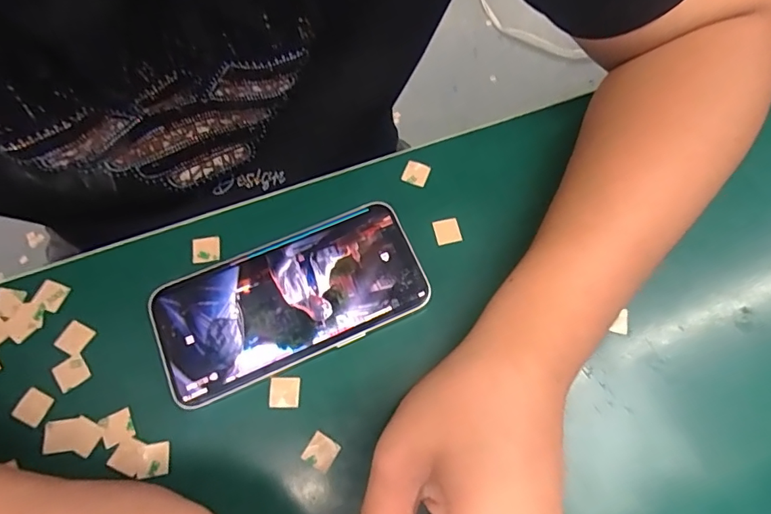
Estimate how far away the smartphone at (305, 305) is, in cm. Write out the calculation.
Edges: (162, 356), (410, 248)
True span across the view: about 15.3 cm
Span in pixels = sqrt((410 - 162)^2 + (356 - 248)^2) = 270 px
Focal length: about 490 px
Distance = focal length * true span / span in pixels = 490 * 15.3 / 270 = 27.8 cm
